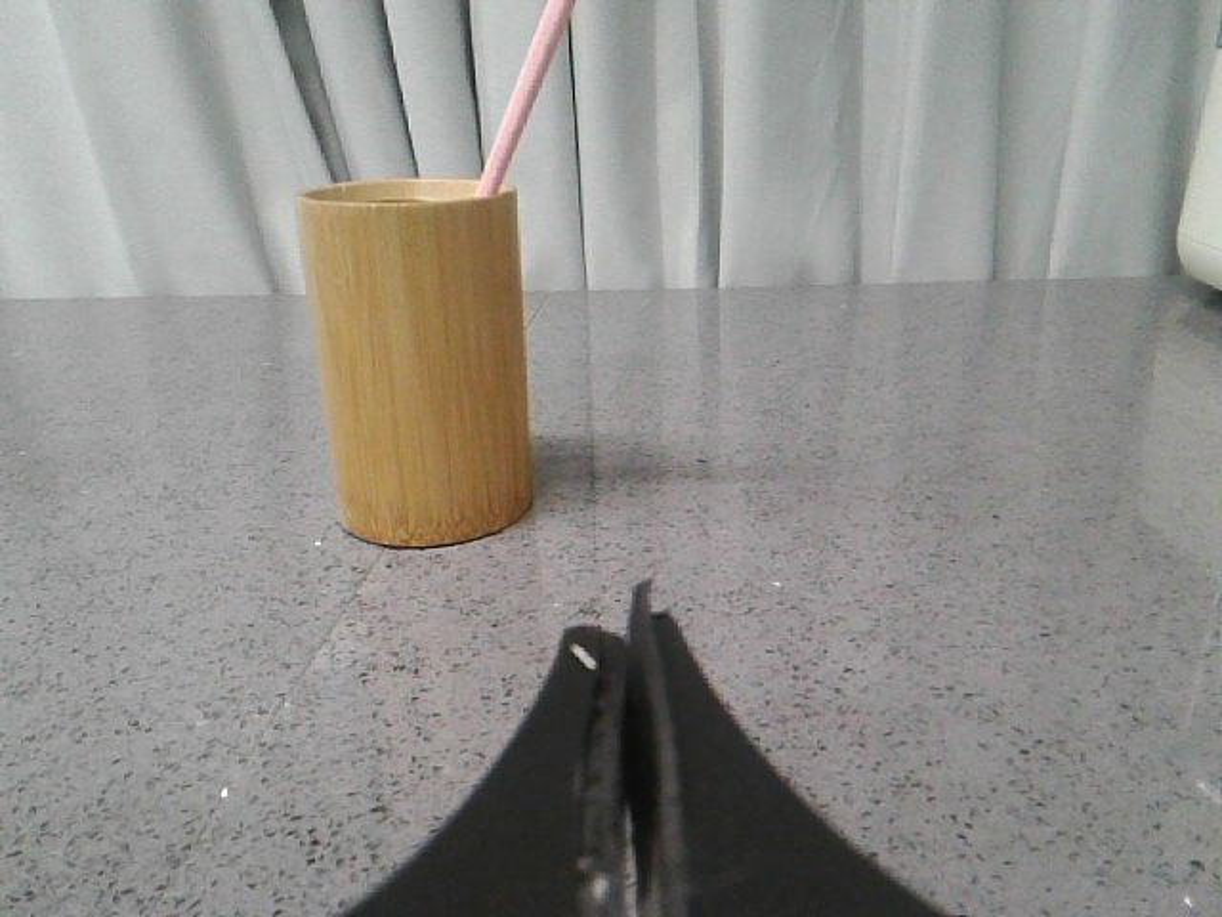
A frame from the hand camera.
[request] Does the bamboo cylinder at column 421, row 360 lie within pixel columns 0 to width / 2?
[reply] yes
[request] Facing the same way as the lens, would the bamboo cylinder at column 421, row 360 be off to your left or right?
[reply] left
